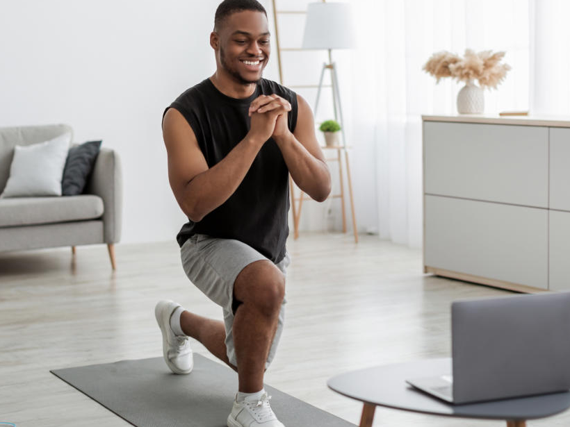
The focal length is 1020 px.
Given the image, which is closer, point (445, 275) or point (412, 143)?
point (445, 275)

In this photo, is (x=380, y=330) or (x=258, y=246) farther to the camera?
(x=380, y=330)

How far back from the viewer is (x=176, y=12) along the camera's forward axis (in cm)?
685

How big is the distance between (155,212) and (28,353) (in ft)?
9.95

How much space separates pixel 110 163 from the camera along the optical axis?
577cm

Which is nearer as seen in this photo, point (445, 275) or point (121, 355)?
point (121, 355)

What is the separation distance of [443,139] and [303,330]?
1.55 meters

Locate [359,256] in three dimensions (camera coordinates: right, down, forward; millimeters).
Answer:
(457, 263, 6206)

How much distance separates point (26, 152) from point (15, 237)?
0.58 m

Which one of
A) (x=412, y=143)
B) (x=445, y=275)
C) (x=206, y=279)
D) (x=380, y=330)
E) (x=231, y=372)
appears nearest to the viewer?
(x=206, y=279)

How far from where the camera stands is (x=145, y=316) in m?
4.58

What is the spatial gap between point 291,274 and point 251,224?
8.46 ft

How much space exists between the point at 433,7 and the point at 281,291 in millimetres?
3874

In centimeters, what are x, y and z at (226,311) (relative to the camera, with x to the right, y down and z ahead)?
(-17, 28, 294)

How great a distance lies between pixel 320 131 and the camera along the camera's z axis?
23.6 feet

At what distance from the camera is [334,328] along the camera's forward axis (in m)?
4.29

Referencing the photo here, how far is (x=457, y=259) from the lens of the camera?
17.3 feet

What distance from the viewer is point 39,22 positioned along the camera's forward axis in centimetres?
649

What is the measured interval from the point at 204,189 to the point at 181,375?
100 centimetres

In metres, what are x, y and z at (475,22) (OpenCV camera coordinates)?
(1.11, -1.12, 5.92)

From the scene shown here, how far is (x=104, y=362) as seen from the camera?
3796 mm

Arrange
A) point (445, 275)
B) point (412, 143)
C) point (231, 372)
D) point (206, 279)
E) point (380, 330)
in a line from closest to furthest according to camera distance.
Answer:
point (206, 279) → point (231, 372) → point (380, 330) → point (445, 275) → point (412, 143)

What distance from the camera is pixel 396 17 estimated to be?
6693 millimetres
